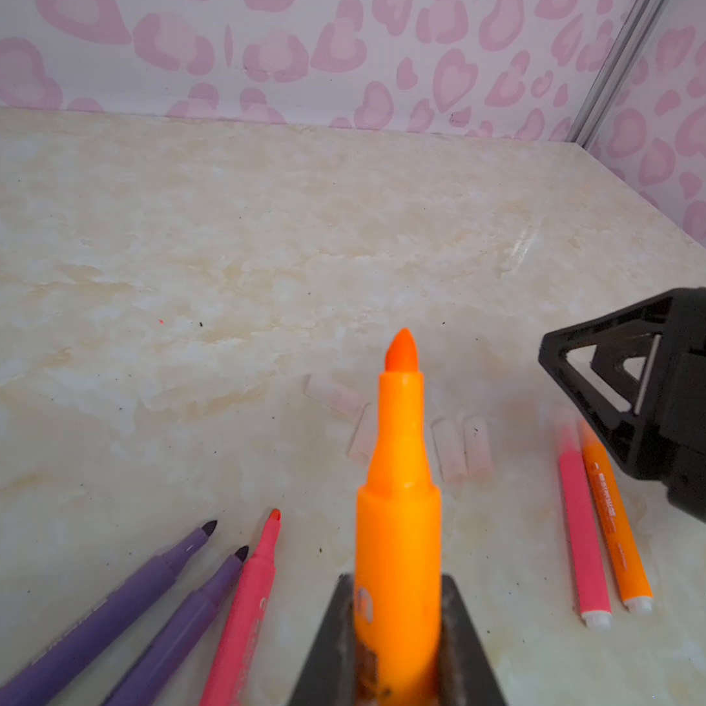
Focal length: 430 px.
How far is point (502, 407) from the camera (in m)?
0.318
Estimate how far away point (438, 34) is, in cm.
56.1
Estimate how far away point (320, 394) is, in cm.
27.4
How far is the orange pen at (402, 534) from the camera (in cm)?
7.2
